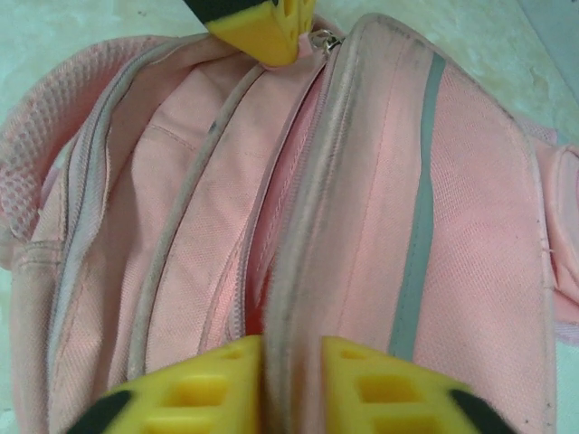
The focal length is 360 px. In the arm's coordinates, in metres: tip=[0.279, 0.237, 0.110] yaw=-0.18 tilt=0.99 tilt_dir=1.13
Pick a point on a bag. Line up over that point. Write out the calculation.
Bag: at (177, 228)
Going straight down, the gripper lands at: (292, 355)
Gap right in the picture ≈ -0.032 m
Gap up in the picture ≈ 0.047 m
Picture right, in the arm's axes = (cos(yaw), sin(yaw)) = (cos(-0.18), sin(-0.18)) = (0.984, -0.179)
Picture up, in the arm's axes = (-sin(yaw), cos(yaw)) = (0.179, 0.984)
Move = gap right × picture right + gap up × picture up = -0.032 × (0.984, -0.179) + 0.047 × (0.179, 0.984) = (-0.023, 0.052) m
Goal = tip + move = (0.279, 0.237) + (-0.023, 0.052) = (0.256, 0.289) m
Distance to move = √((-0.023)² + 0.052²) = 0.057 m
Lined up to begin with (within 0.02 m)? 0.057 ≥ 0.02, so no
